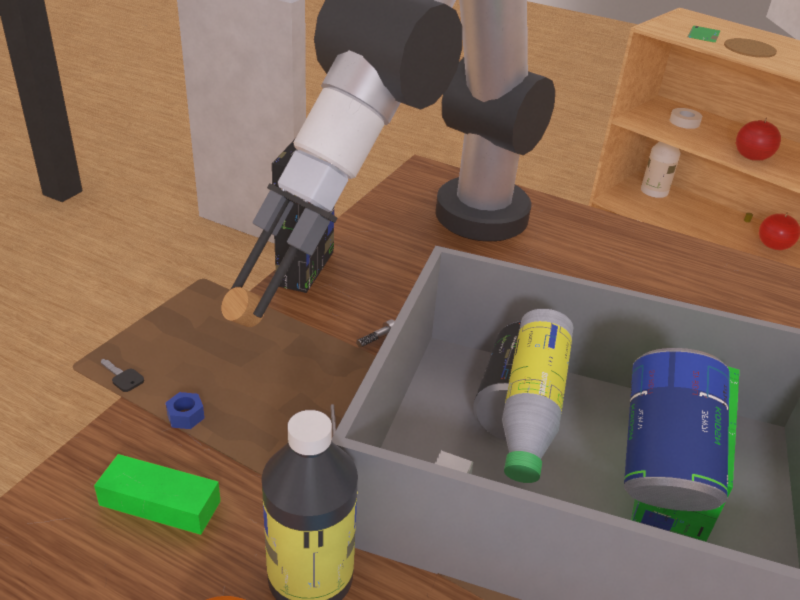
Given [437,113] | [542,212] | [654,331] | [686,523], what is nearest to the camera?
[686,523]

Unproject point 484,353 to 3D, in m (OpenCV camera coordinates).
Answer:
(0.094, 0.060, 0.879)

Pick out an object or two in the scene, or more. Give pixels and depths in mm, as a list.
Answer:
- can [678,430]: 581 mm
- key [124,377]: 809 mm

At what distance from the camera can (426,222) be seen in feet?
3.615

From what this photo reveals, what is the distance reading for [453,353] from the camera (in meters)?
0.876

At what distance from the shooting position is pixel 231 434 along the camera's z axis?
761mm

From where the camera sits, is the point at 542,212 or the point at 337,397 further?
the point at 542,212

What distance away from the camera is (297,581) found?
23.37 inches

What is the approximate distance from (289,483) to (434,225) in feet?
2.001

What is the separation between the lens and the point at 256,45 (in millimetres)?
2224

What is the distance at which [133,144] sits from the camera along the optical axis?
310.9 centimetres

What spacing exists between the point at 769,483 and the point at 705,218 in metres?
1.100

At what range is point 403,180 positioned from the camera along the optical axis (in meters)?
1.195

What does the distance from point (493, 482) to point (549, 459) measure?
0.194 meters

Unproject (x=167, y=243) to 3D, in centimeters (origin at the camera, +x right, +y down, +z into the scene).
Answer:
(-75.9, -18.4, 257.0)

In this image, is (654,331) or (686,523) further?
(654,331)

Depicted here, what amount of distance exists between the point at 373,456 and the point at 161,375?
0.322 meters

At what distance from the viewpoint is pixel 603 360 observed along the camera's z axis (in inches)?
33.06
